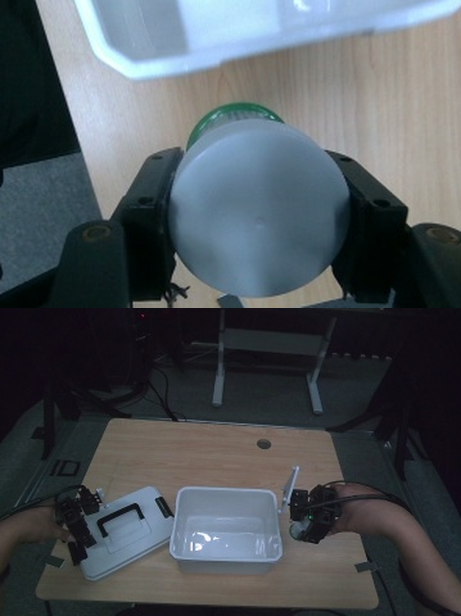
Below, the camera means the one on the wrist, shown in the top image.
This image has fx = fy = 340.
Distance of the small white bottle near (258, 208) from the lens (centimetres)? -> 8 cm
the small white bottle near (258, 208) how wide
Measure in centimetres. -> 4 cm
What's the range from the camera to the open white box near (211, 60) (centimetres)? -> 27 cm
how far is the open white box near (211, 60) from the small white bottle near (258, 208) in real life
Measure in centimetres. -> 22 cm
